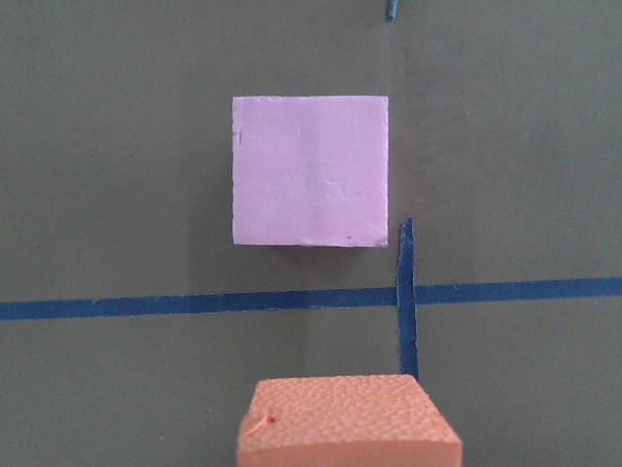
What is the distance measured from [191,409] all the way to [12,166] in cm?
16.0

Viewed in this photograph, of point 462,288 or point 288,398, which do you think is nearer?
point 288,398

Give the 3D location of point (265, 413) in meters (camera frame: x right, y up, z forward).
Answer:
(-0.012, -0.047, 0.118)

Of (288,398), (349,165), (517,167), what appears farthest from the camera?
(517,167)

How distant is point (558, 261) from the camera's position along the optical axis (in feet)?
0.761

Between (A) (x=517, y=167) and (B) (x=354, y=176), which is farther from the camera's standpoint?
(A) (x=517, y=167)

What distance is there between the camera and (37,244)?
0.239 meters

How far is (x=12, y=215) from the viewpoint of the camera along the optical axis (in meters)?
0.239

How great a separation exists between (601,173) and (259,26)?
0.191 metres

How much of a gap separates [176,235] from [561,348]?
208 millimetres

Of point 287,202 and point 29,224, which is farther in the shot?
point 29,224

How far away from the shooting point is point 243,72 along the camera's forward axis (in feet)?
0.769

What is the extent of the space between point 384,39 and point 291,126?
0.094 metres

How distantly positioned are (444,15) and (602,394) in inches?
8.35

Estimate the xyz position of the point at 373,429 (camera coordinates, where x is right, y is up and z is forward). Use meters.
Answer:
(0.015, -0.046, 0.108)

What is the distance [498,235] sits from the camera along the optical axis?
233 millimetres

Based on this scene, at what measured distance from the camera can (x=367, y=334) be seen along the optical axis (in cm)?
23.5

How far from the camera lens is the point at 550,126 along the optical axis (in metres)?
0.231

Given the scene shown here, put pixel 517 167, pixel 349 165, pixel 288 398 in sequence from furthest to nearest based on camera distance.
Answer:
1. pixel 517 167
2. pixel 349 165
3. pixel 288 398

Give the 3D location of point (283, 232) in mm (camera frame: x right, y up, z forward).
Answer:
(-11, 1, 176)

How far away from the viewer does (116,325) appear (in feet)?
0.783

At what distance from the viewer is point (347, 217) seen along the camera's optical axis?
0.175 m

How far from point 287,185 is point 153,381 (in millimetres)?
138
